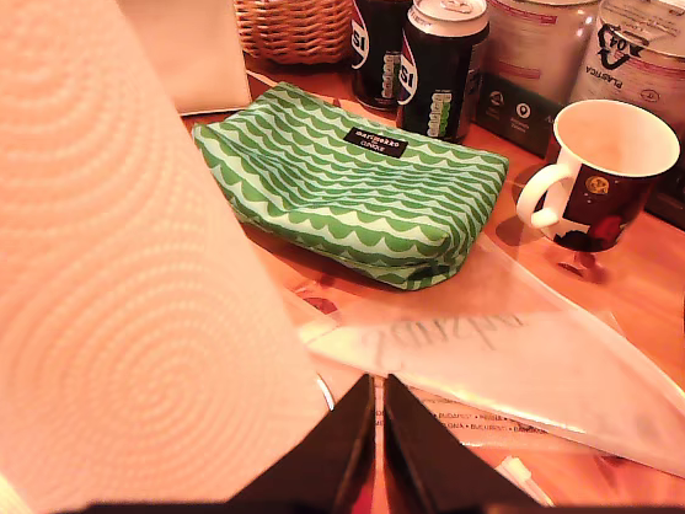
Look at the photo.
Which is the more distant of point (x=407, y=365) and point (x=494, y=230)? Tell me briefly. Point (x=494, y=230).
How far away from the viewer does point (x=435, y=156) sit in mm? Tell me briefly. 442 mm from the camera.
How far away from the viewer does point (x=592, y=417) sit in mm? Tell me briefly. Estimated at 318 mm.
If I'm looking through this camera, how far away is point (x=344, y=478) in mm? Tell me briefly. 84 mm or so.
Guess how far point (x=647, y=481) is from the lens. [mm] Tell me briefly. Approximately 294 mm.
